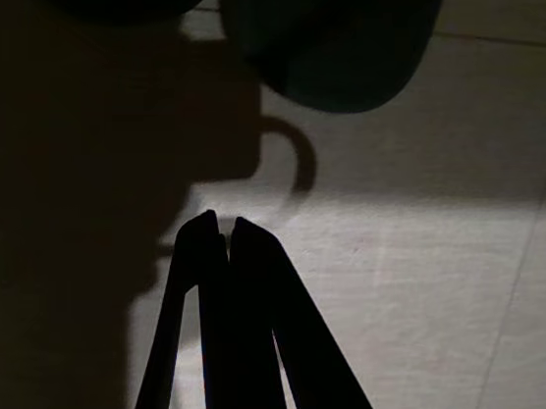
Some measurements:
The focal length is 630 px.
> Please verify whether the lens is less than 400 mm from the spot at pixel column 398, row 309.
Yes.
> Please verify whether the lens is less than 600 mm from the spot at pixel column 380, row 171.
Yes.
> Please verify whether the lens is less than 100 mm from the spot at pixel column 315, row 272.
No.
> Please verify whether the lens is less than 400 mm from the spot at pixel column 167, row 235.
Yes.
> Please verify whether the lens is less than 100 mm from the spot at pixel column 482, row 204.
No.
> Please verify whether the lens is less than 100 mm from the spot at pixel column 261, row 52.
No.
